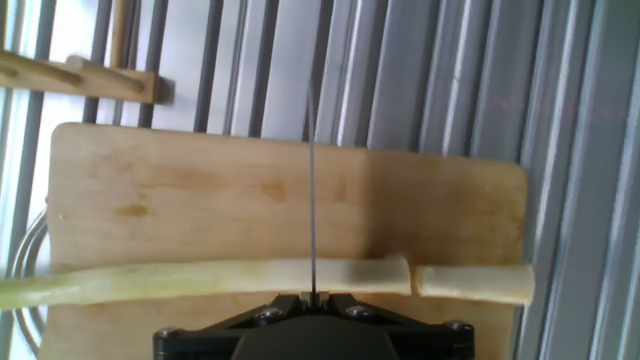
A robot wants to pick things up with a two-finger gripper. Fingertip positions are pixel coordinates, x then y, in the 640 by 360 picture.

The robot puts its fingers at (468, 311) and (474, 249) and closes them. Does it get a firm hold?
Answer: Yes

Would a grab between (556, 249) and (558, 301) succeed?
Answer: No

